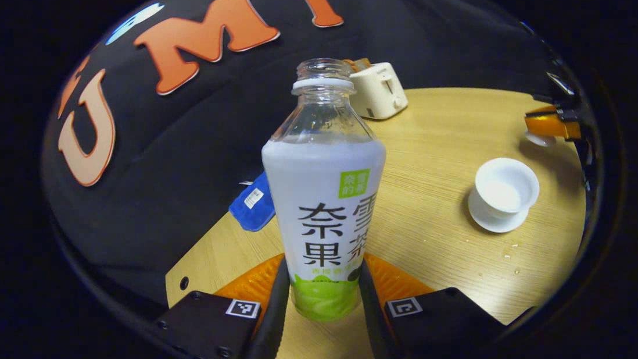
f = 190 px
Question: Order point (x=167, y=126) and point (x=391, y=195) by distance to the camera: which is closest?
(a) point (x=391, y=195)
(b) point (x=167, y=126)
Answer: a

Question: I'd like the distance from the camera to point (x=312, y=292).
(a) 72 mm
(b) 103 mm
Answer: b

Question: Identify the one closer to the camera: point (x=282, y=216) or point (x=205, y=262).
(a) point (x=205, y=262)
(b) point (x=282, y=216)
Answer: b

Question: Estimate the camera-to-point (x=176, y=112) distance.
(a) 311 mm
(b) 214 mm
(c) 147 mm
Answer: a

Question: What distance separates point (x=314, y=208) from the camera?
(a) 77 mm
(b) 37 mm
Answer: a

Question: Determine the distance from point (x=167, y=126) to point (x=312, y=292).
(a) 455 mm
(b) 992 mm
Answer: a

